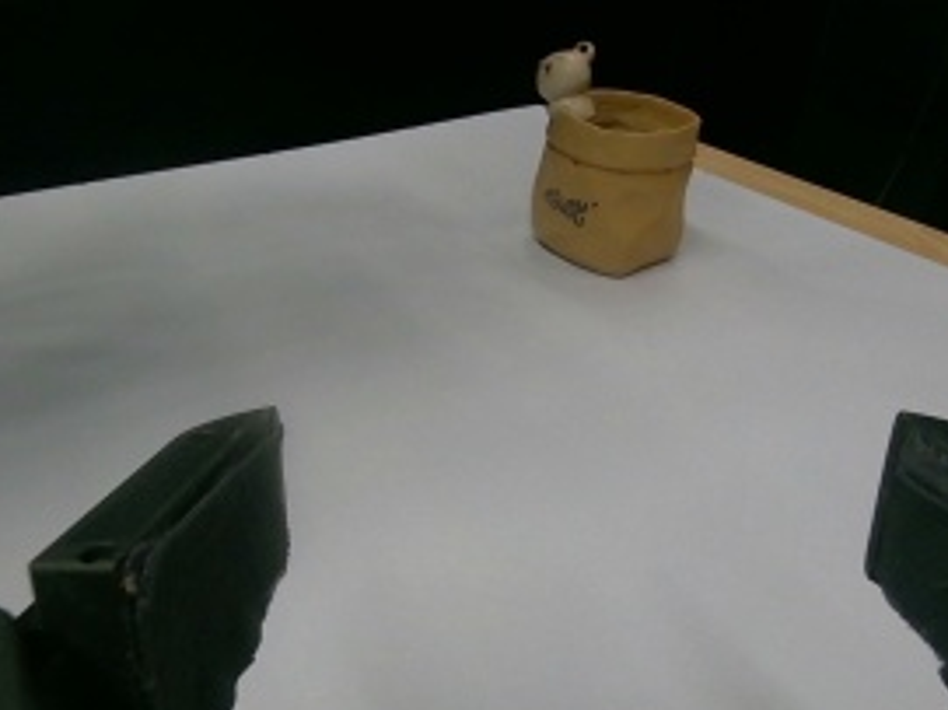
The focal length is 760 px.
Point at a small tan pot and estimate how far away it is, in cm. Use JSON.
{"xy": [620, 155], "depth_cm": 36.5}
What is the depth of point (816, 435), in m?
0.30
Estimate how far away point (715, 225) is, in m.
0.46
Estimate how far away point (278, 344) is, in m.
0.34
